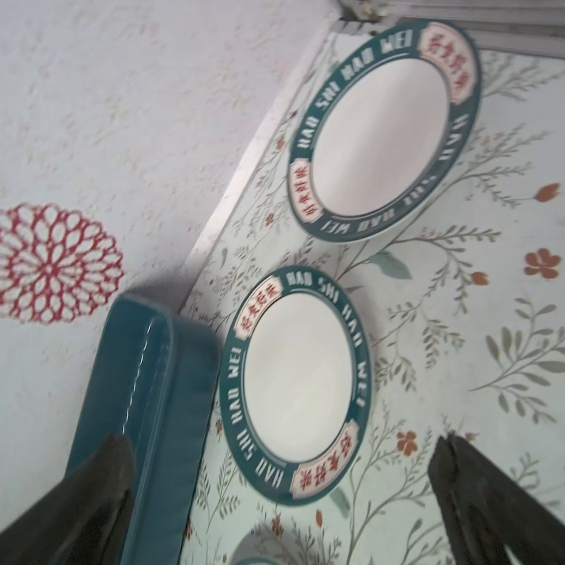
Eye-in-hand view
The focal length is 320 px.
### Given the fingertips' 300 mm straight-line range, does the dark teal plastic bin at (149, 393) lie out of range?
Yes

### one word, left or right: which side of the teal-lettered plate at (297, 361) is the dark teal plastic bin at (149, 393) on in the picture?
Left

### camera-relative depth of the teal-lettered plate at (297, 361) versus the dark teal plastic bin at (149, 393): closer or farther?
Closer

